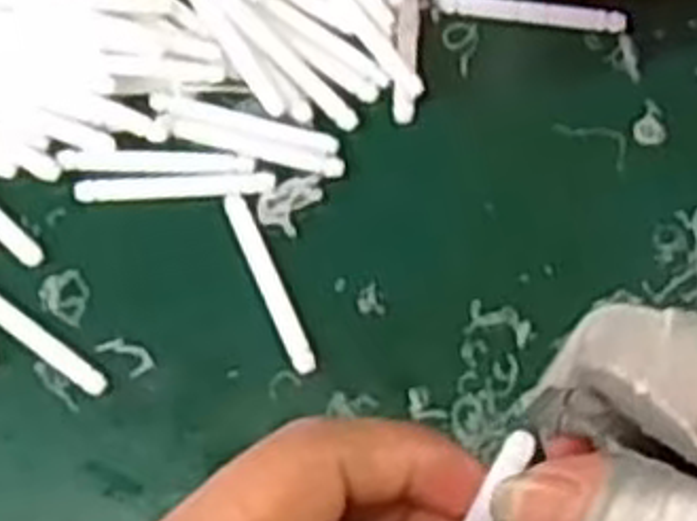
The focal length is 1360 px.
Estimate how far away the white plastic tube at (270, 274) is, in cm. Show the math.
Opposite edges: (231, 194), (309, 375)
Real size ≈ 5.9 cm
Size in the image = √((309 - 231)² + (375 - 194)²) = 197 px
Depth = focal length × real size / size in the image = 1360 × 5.9 / 197 = 40.7 cm
